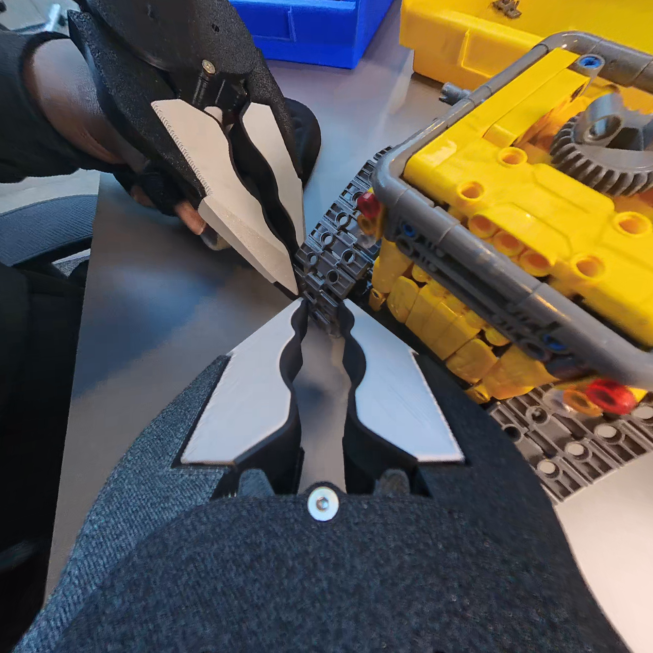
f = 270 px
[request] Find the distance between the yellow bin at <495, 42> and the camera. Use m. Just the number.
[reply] 0.205
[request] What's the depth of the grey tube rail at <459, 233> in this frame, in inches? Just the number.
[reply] 2.8
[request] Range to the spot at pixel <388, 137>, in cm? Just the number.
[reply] 24.7
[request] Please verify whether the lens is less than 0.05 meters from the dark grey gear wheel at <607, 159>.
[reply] Nope
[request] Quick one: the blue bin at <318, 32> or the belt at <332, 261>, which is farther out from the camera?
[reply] blue bin
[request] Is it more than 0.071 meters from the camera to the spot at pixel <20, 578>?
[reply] Yep
